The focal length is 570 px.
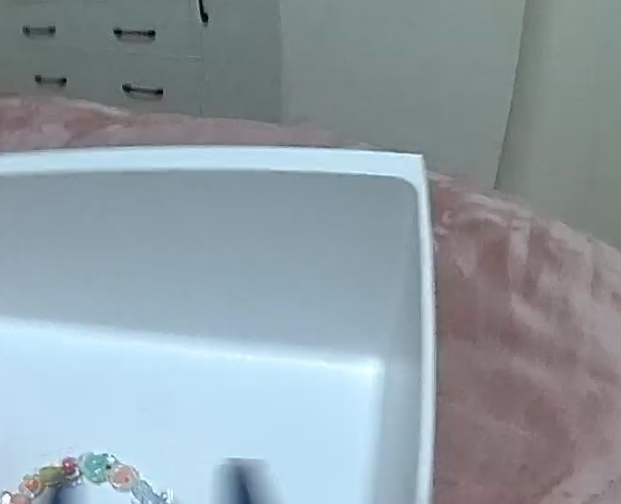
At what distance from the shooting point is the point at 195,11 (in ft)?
4.145

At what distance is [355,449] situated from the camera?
22.5 centimetres

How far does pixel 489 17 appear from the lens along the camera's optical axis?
744 mm

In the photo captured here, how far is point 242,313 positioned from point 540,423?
0.144m

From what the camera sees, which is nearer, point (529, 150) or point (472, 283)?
point (472, 283)

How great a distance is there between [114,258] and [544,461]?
0.207 metres

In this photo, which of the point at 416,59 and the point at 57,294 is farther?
the point at 416,59

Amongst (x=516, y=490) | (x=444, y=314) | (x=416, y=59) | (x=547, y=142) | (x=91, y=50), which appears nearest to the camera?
(x=516, y=490)

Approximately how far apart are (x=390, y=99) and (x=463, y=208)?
58.1 cm

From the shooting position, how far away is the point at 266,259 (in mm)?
224

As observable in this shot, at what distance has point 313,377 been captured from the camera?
0.821 ft

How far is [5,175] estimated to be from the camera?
20.9 centimetres

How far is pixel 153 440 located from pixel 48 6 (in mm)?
1535

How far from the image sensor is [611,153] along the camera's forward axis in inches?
34.32

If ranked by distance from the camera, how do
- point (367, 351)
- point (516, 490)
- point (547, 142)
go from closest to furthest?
point (516, 490), point (367, 351), point (547, 142)

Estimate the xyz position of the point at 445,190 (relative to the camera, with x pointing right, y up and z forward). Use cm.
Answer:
(8.9, 4.1, 36.3)

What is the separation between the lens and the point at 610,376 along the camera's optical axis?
25.7 cm

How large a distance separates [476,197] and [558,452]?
7.17 inches

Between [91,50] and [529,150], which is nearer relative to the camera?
[529,150]

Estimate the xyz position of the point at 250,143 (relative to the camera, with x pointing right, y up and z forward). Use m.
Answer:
(-0.041, 0.079, 0.407)

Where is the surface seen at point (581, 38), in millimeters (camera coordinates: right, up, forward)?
(446, 339, 782)

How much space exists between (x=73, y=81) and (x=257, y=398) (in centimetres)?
155.4

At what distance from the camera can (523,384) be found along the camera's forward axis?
0.249 m
